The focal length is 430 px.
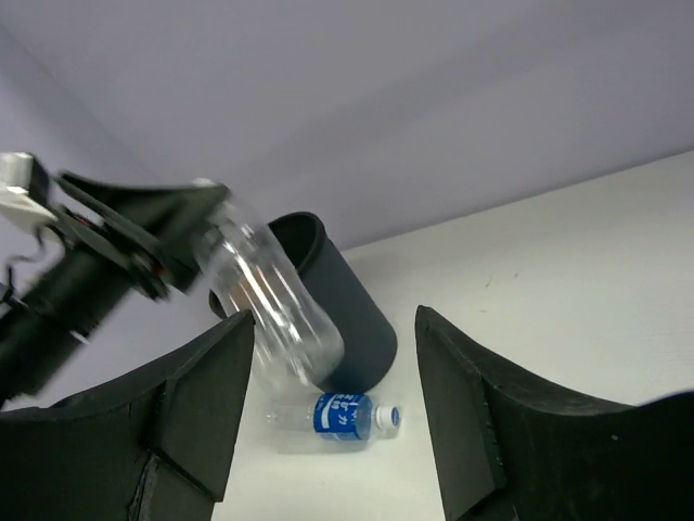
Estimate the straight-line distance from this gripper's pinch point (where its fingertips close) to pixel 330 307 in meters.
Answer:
0.42

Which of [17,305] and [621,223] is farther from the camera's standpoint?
[621,223]

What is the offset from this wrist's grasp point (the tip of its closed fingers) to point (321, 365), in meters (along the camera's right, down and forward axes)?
(-0.012, 0.044, 0.119)

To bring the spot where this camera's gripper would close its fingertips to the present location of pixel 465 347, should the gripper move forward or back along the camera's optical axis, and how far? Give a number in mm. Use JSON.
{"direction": "back", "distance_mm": 44}

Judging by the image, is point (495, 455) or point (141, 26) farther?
point (141, 26)

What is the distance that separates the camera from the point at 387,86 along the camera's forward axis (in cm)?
69.9

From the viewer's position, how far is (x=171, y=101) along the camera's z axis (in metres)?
0.85

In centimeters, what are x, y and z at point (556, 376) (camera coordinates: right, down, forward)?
(25.0, 13.5, 51.1)

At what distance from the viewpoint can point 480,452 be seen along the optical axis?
78 mm

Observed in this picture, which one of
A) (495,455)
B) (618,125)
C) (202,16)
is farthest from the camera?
(202,16)

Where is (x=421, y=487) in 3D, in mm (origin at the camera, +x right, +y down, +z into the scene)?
(86, 267, 508)

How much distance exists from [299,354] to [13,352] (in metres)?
0.19

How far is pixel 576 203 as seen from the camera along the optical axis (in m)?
0.69

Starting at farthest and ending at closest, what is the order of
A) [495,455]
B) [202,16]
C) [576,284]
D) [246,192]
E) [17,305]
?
1. [246,192]
2. [202,16]
3. [576,284]
4. [17,305]
5. [495,455]

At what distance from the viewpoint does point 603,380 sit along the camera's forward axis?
1.571 feet

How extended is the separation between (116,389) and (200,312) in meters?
1.00

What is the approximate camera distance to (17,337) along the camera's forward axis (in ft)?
0.93

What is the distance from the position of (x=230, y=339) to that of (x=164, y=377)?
0.109 ft

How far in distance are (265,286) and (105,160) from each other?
80.5 cm

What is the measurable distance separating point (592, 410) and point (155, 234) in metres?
0.30

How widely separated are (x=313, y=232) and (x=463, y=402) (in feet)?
1.87

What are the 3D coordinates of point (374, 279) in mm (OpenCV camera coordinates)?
(50, 31, 846)

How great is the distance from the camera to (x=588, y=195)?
687 mm

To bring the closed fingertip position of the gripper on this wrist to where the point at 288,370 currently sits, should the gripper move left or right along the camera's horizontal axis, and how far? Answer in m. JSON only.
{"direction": "left", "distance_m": 0.032}

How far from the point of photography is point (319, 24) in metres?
0.66

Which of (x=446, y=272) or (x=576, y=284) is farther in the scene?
(x=446, y=272)

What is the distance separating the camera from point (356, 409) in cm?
57.8
